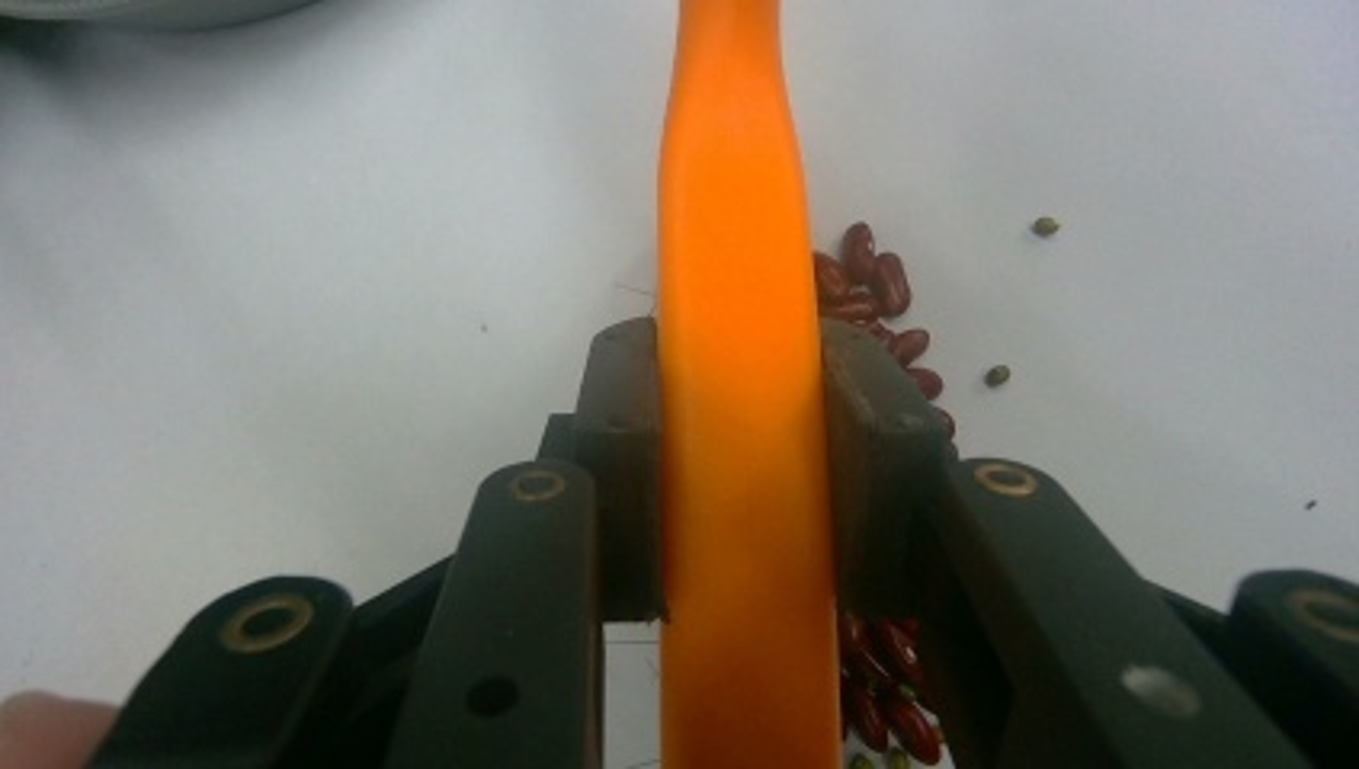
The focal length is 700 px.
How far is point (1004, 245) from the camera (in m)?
0.16
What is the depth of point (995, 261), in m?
0.16
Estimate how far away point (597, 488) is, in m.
0.08
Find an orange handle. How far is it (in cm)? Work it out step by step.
Position in the image: (748, 636)
Edge pixels: (661, 384), (818, 384)
Apparent size = 818 - 661 = 157 px
Actual size ≈ 1.9 cm
Distance from the camera = focal length * actual size / apparent size = 700 * 1.9 / 157 = 8.5 cm
